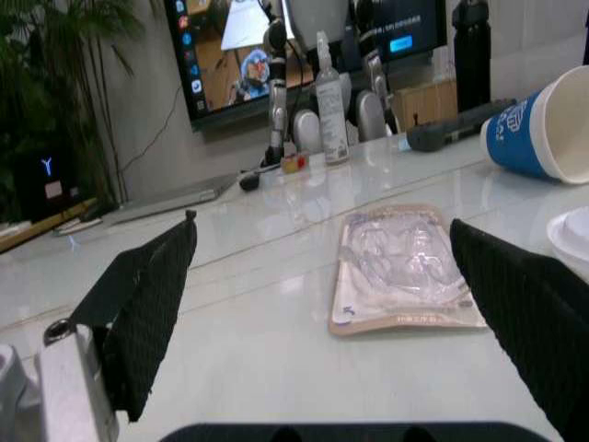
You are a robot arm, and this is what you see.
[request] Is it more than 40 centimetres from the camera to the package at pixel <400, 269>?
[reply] no
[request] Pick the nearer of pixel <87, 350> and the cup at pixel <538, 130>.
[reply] pixel <87, 350>
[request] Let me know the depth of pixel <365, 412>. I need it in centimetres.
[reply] 16.1 centimetres
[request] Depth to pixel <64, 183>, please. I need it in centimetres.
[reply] 162.3 centimetres
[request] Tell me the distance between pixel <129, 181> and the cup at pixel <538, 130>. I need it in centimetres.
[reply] 295.6 centimetres
